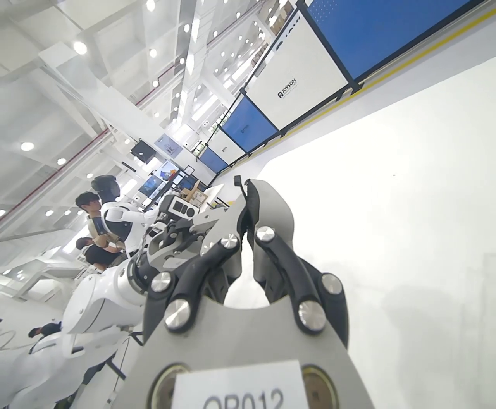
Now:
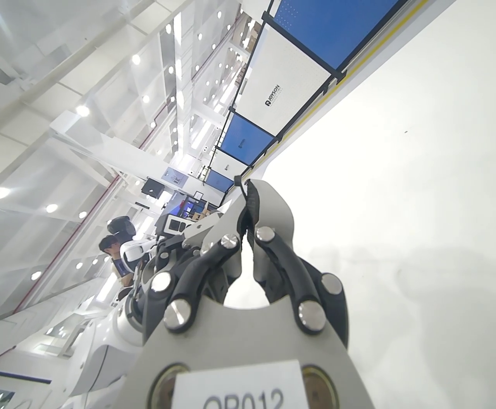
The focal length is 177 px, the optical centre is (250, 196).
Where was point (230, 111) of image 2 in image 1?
[240, 93]
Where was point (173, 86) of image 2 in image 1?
[185, 47]
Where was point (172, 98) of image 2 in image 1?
[181, 60]
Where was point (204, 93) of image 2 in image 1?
[216, 63]
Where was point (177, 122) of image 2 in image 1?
[182, 88]
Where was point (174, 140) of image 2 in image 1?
[174, 106]
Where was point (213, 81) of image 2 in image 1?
[229, 53]
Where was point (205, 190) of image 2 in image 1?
[197, 167]
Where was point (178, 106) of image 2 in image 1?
[186, 70]
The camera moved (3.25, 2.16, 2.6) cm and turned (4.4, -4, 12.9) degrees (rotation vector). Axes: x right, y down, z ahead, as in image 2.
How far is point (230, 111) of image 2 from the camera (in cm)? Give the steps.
In image 1: (240, 93)
Lens distortion: small
With the camera's turn undone = (240, 93) rotated by (-4.4, 4, -12.9) degrees = (232, 114)
Parallax in y = 114 − 111 = 3 px, too small to triangulate
Depth ≈ 306.2 cm
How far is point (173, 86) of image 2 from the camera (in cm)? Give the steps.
In image 1: (185, 47)
Lens distortion: small
With the camera's turn undone = (185, 47) rotated by (-4.4, 4, -12.9) degrees = (174, 87)
Parallax in x = 174 − 173 = 1 px, too small to triangulate
Depth ≈ 641.3 cm
